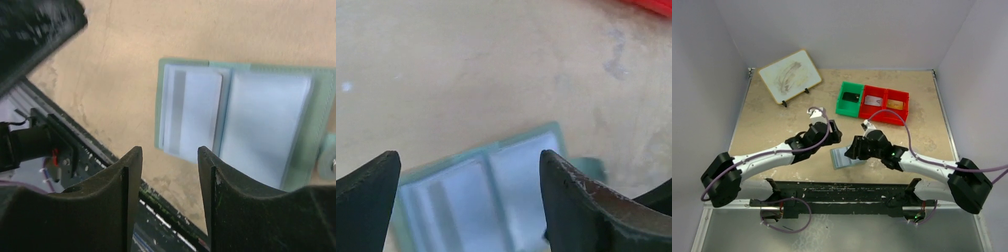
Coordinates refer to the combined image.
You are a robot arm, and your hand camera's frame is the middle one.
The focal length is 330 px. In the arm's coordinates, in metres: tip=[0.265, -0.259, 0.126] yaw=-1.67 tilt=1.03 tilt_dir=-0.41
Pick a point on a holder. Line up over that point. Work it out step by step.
Holder: at (470, 161)
Spot straight below the gripper: (405, 151)
Gap right in the picture ≈ 0.050 m
Gap up in the picture ≈ -0.007 m
Picture right, in the arm's axes = (cos(yaw), sin(yaw)) = (cos(-1.67), sin(-1.67)) = (-0.099, -0.995)
Picture up, in the arm's axes = (-sin(yaw), cos(yaw)) = (0.995, -0.099)
Move = gap right × picture right + gap up × picture up = 0.050 × (-0.099, -0.995) + (-0.007) × (0.995, -0.099) = (-0.012, -0.049) m
Goal = tip + move = (0.265, -0.259) + (-0.012, -0.049) = (0.253, -0.308) m
Length of the move = √((-0.012)² + (-0.049)²) = 0.050 m
Lined up before moving (within 0.02 m)? 0.050 ≥ 0.02, so no
